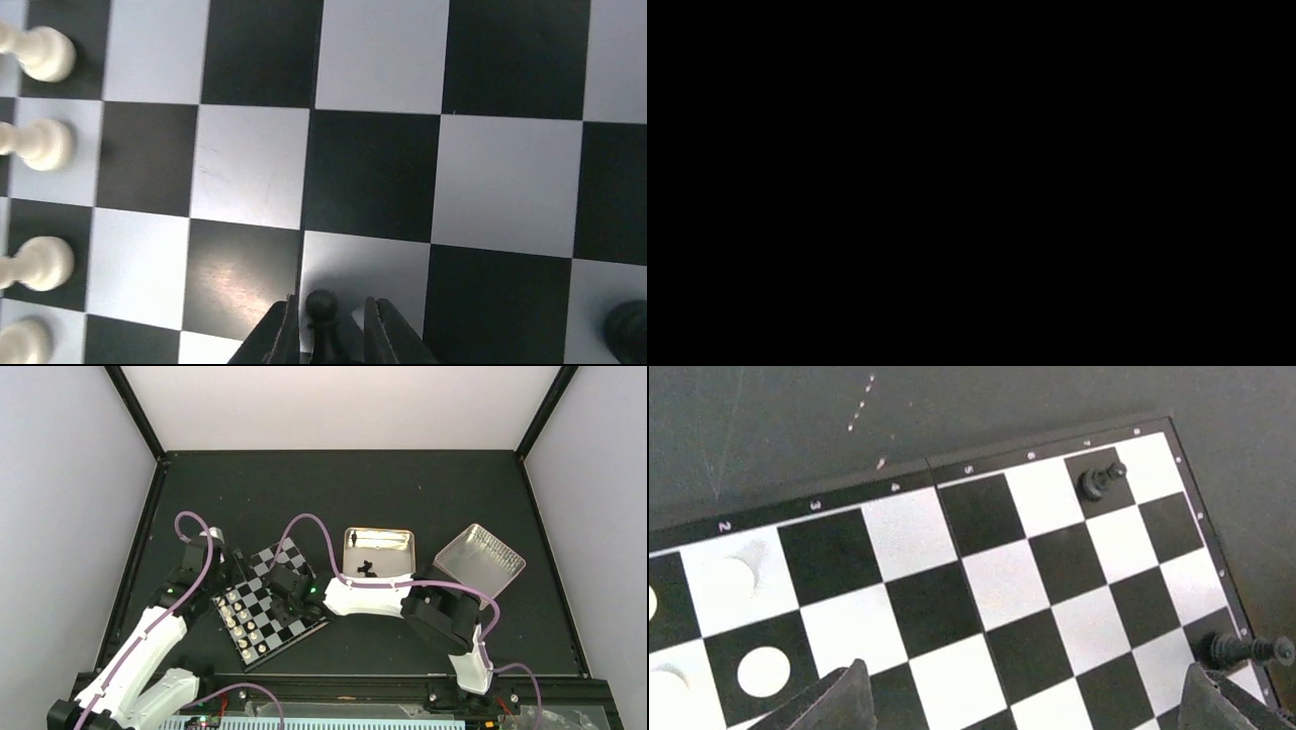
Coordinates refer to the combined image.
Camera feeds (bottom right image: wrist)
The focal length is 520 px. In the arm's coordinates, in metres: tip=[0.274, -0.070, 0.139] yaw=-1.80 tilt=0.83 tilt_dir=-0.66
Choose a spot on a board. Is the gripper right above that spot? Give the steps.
Board: at (997, 580)
Spot straight below the gripper: (905, 683)
Gap right in the picture ≈ 0.036 m
Gap up in the picture ≈ 0.041 m
Picture right, in the arm's axes = (cos(yaw), sin(yaw)) = (cos(-1.80), sin(-1.80)) = (-0.227, -0.974)
Picture up, in the arm's axes = (-sin(yaw), cos(yaw)) = (0.974, -0.227)
Move = gap right · picture right + gap up · picture up = 0.036 · (-0.227, -0.974) + 0.041 · (0.974, -0.227) = (0.032, -0.044) m
Target = tip + move = (0.274, -0.070) + (0.032, -0.044) = (0.306, -0.114) m
Distance to move = √(0.032² + (-0.044)²) = 0.054 m
Lined up (within 0.02 m)? 0.054 ≥ 0.02, so no
